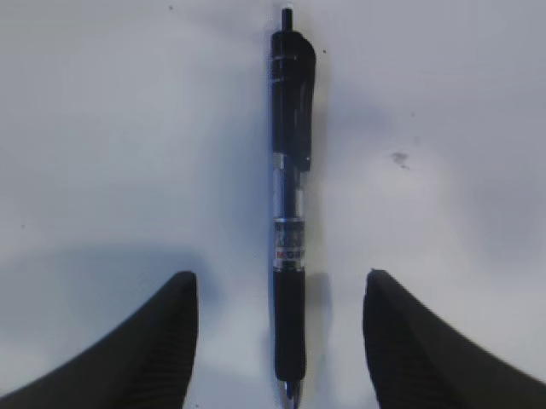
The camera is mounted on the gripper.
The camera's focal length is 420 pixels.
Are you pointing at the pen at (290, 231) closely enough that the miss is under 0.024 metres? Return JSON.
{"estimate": true}

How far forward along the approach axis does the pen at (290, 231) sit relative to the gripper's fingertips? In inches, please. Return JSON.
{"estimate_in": 1.0}

